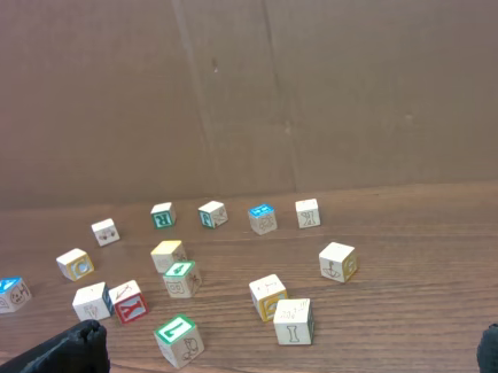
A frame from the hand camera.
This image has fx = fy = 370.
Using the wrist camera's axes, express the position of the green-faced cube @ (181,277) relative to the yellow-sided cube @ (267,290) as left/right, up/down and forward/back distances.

10.1 centimetres to the left, 0.4 centimetres up, 4.8 centimetres forward

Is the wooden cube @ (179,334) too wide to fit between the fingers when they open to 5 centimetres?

No

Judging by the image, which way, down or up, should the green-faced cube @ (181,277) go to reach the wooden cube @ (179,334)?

Down

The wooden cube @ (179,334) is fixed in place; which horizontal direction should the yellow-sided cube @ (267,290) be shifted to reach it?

Left

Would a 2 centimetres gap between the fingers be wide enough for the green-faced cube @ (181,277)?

No

